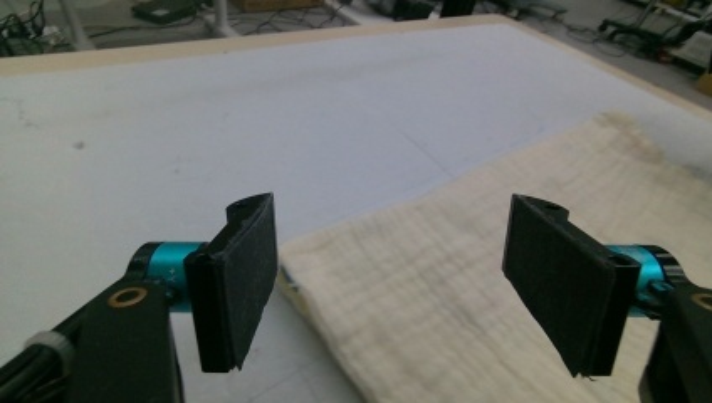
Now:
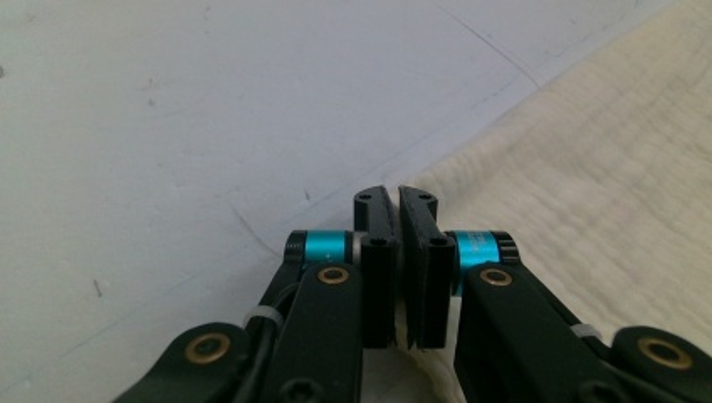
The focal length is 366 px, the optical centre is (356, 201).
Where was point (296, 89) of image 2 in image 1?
[275, 168]
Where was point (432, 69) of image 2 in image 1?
[372, 162]
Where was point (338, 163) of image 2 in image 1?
[295, 215]
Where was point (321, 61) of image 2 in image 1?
[295, 152]
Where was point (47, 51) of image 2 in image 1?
[114, 134]
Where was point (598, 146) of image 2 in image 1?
[484, 218]
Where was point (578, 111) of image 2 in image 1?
[473, 195]
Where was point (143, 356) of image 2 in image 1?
hidden
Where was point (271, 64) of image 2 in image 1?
[260, 152]
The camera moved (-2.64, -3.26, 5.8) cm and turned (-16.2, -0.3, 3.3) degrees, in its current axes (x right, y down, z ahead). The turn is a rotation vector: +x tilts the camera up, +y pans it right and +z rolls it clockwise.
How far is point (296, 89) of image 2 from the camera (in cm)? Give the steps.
In image 1: (275, 168)
Lens distortion: small
Corrected for the turn = (275, 168) rotated by (16.2, 0.3, -3.3) degrees = (267, 63)
Shift in x = 267 - 296 = -29 px
Pixels from centre = 267 - 356 = -89 px
Depth = (focal length * move right - pixels from centre * move ahead) / shift = (366 * (-2.64) - (-89) * 5.8) / (-29) = (-966.24 - (-516.2)) / (-29) = -450.04 / (-29) = 15.5 cm
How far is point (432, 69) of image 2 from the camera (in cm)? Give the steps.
In image 1: (372, 162)
Lens distortion: small
Corrected for the turn = (372, 162) rotated by (16.2, 0.3, -3.3) degrees = (370, 50)
Shift in x = 370 - 432 = -62 px
Pixels from centre = 370 - 356 = 14 px
Depth = (focal length * move right - pixels from centre * move ahead) / shift = (366 * (-2.64) - 14 * 5.8) / (-62) = (-966.24 - 81.2) / (-62) = -1047.44 / (-62) = 16.9 cm
